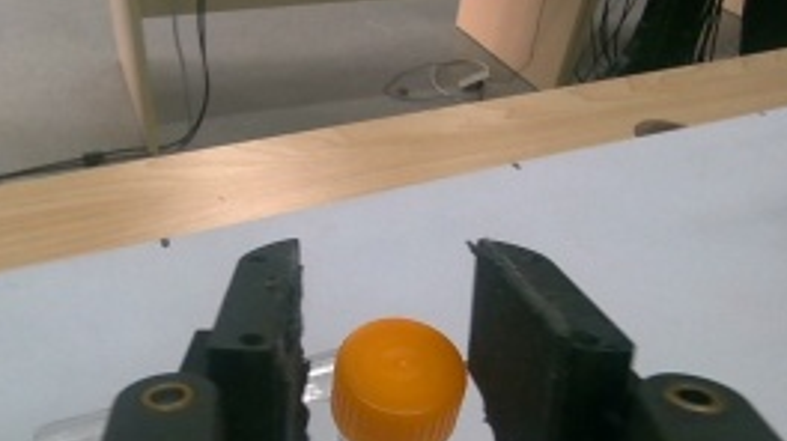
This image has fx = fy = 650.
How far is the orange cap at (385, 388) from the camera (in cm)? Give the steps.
Physical size ≈ 1.7 cm
Opposite edges: (335, 388), (463, 388)
Size in pixels = 463 − 335 = 128 px
Distance = focal length × physical size / size in pixels = 650 × 1.7 / 128 = 8.6 cm
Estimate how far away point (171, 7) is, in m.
1.358
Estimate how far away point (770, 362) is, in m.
0.269
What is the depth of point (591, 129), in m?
0.441
